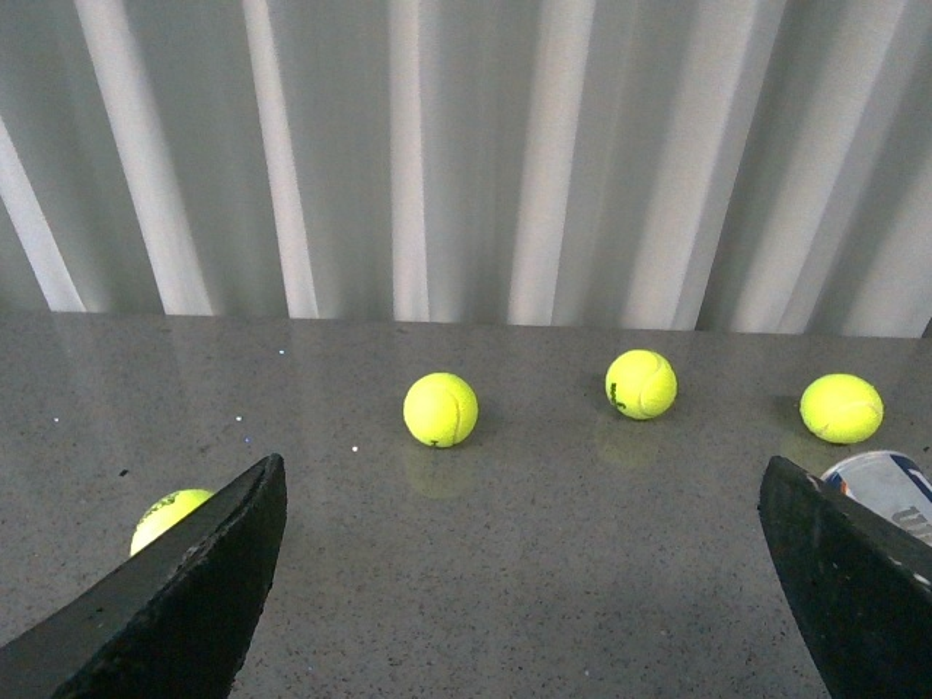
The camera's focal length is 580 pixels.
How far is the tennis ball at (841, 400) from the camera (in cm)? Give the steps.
Physical span ≈ 6.5 cm
Edge pixels: (841, 374), (841, 443)
Span in pixels = 443 - 374 = 69 px
Distance = focal length × physical span / span in pixels = 580 × 6.5 / 69 = 54.6 cm
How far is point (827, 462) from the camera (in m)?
0.541
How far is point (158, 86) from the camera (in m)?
0.591
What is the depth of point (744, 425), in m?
0.586
